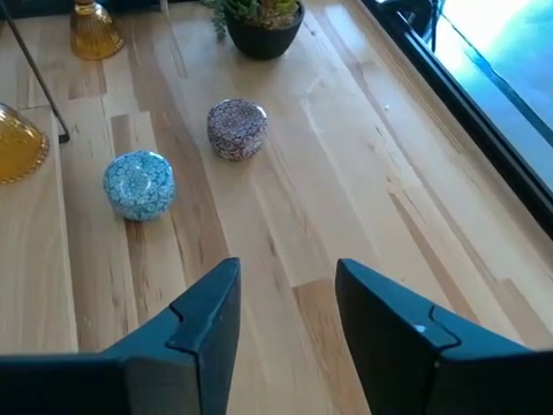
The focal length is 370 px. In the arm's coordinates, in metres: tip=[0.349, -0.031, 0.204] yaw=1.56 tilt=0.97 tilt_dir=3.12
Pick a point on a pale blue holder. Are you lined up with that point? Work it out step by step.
Pale blue holder: pixel (138, 174)
Going straight down, the gripper lands at: (267, 393)
Gap right in the image ~ -0.117 m
Gap up in the image ~ 0.171 m
Image right, in the arm's axes = (cos(yaw), sin(yaw)) = (cos(1.56), sin(1.56)) = (0.011, 1.000)
Image up, in the arm's axes = (-sin(yaw), cos(yaw)) = (-1.000, 0.011)
Move = gap right * image right + gap up * image up = -0.117 * (0.011, 1.000) + 0.171 * (-1.000, 0.011) = (-0.172, -0.115) m
New position = tip + move = (0.349, -0.031) + (-0.172, -0.115) = (0.177, -0.146) m
Length of the move = sqrt((-0.172)**2 + (-0.115)**2) = 0.207 m
Lined up (within 0.02 m)? 0.207 >= 0.02, so no
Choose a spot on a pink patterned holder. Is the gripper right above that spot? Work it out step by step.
Pink patterned holder: pixel (237, 119)
Going straight down, the gripper lands at: (267, 393)
Gap right in the image ~ -0.030 m
Gap up in the image ~ 0.249 m
Image right, in the arm's axes = (cos(yaw), sin(yaw)) = (cos(1.56), sin(1.56)) = (0.011, 1.000)
Image up, in the arm's axes = (-sin(yaw), cos(yaw)) = (-1.000, 0.011)
Move = gap right * image right + gap up * image up = -0.030 * (0.011, 1.000) + 0.249 * (-1.000, 0.011) = (-0.249, -0.027) m
New position = tip + move = (0.349, -0.031) + (-0.249, -0.027) = (0.100, -0.058) m
Length of the move = sqrt((-0.249)**2 + (-0.027)**2) = 0.250 m
Lined up (within 0.02 m)? 0.250 >= 0.02, so no
